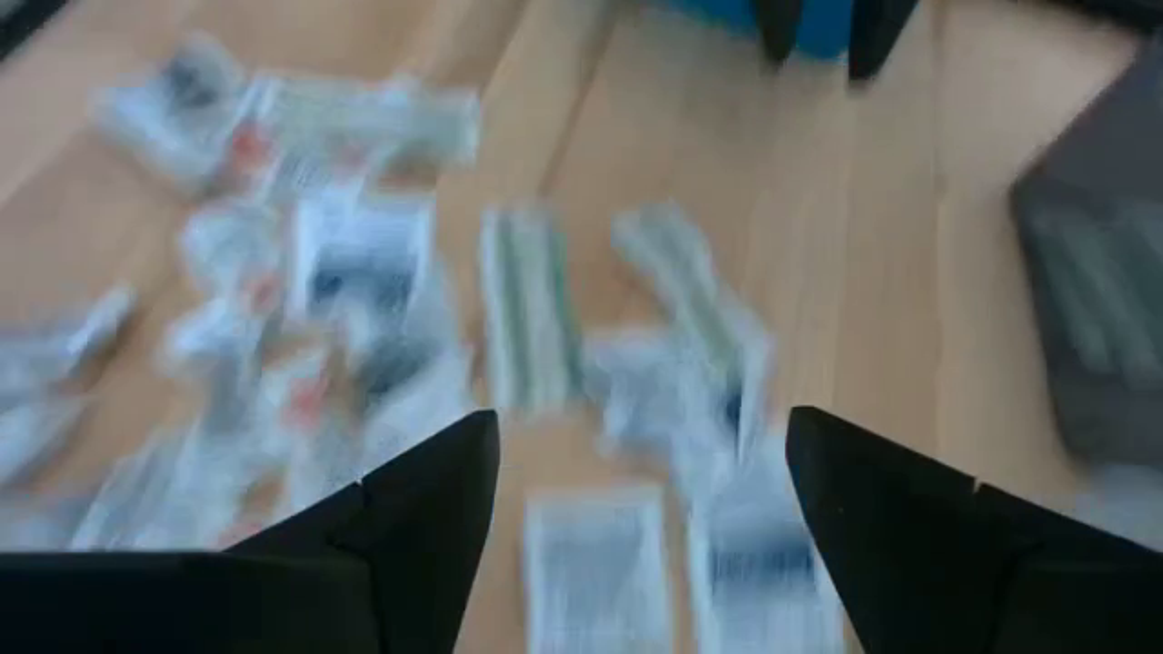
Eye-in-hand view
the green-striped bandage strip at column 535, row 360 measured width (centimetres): 3.3
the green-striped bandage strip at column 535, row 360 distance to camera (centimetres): 22.7
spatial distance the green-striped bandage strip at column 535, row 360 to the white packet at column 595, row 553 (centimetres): 7.3
